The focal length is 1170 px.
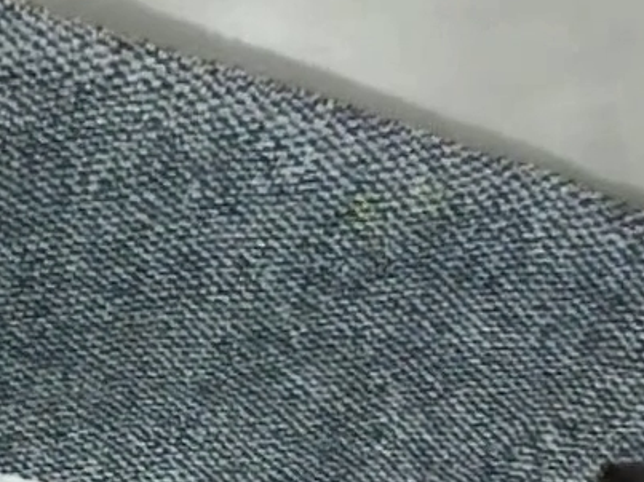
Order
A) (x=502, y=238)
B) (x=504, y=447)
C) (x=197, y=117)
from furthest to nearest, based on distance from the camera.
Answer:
1. (x=504, y=447)
2. (x=502, y=238)
3. (x=197, y=117)

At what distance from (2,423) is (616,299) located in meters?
0.19

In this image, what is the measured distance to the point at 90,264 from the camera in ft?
1.12

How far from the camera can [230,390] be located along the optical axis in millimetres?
372

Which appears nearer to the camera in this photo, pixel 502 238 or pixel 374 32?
pixel 374 32

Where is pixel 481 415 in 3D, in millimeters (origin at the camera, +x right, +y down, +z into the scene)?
(50, 57, 395)

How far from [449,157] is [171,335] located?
9.6 cm

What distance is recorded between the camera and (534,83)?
355 mm

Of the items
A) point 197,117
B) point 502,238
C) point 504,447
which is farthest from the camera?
point 504,447

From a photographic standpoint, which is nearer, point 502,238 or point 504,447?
point 502,238

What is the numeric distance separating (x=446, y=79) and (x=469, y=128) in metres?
0.02

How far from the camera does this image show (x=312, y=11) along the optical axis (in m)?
0.33

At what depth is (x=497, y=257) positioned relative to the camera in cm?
37.0

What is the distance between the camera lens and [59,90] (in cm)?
31.5

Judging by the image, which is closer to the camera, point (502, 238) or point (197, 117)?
point (197, 117)

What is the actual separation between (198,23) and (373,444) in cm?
15.1

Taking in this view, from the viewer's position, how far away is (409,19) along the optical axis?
1.106 ft

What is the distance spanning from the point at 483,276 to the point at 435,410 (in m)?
0.05

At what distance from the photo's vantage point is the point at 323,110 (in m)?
0.34

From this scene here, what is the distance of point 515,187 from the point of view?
367 mm

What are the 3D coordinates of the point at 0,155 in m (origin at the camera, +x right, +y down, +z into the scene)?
(-0.088, -0.024, 0.317)

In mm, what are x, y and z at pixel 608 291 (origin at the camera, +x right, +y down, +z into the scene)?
(84, 16, 383)

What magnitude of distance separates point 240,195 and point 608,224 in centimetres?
11.2
